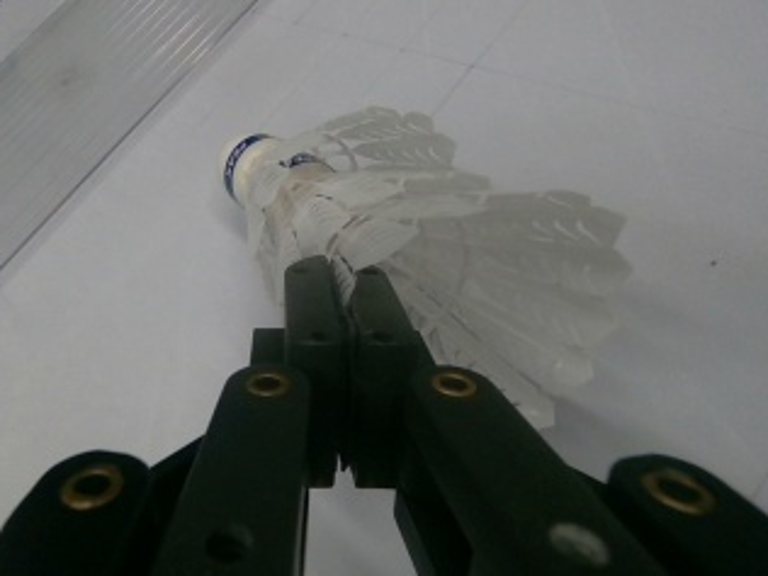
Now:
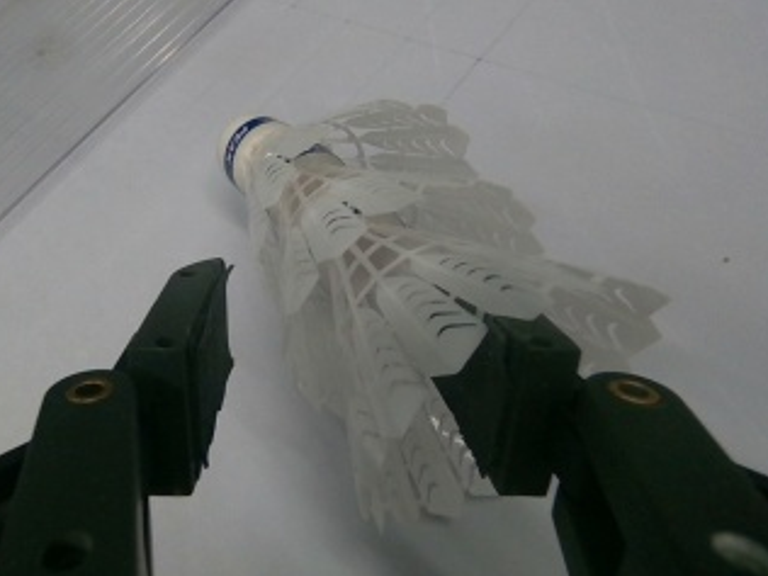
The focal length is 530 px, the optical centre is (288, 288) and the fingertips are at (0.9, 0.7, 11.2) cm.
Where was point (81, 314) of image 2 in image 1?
[97, 328]
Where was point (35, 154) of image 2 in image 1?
[59, 178]
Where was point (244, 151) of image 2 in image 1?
[243, 165]
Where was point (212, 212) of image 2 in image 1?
[216, 225]
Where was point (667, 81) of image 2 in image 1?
[661, 80]
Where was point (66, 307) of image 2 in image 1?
[84, 321]
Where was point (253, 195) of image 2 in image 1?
[252, 205]
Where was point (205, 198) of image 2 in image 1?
[209, 212]
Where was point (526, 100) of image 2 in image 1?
[516, 105]
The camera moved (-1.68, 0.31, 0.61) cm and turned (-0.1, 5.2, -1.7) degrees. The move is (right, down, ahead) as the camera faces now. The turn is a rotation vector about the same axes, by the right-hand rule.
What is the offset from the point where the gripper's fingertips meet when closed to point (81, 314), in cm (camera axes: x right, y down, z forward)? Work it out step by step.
Same point in image 1: (97, 328)
Lens distortion: small
Corrected for the turn = (97, 328) rotated by (0.1, -5.2, 1.7) degrees = (40, 322)
Disparity in x = 40 - 81 = -41 px
Pixels from centre = 40 - 288 = -248 px
Depth = (focal length · move right - pixels from centre · move ahead) / disparity = (530 · (-1.68) - (-248) · 0.61) / (-41) = (-890.4 - (-151.28)) / (-41) = -739.12 / (-41) = 18.0 cm
Right of the camera = (x - centre x) · depth / focal length = (81 - 288) · 18.0 / 530 = -7.0 cm
Down from the camera = (y - centre y) · depth / focal length = (314 - 288) · 18.0 / 530 = 0.9 cm
Offset = (right, down, depth) - fingertips = (-7.0, 0.9, 18.0) - (0.9, 0.7, 11.2) = (-7.9, 0.2, 6.8) cm
Would closing now pinch that exact spot? no
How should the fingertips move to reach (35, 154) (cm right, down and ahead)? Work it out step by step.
Same point in image 1: (59, 178)
Lens distortion: small
Corrected for the turn = (59, 178) rotated by (0.1, -5.2, 1.7) degrees = (3, 164)
Disparity in x = 3 - 35 = -32 px
Pixels from centre = 3 - 288 = -285 px
Depth = (focal length · move right - pixels from centre · move ahead) / disparity = (530 · (-1.68) - (-285) · 0.61) / (-32) = (-890.4 - (-173.85)) / (-32) = -716.55 / (-32) = 22.4 cm
Right of the camera = (x - centre x) · depth / focal length = (35 - 288) · 22.4 / 530 = -10.7 cm
Down from the camera = (y - centre y) · depth / focal length = (154 - 288) · 22.4 / 530 = -5.7 cm
Offset = (right, down, depth) - fingertips = (-10.7, -5.7, 22.4) - (0.9, 0.7, 11.2) = (-11.6, -6.4, 11.2) cm
Would closing now pinch that exact spot? no
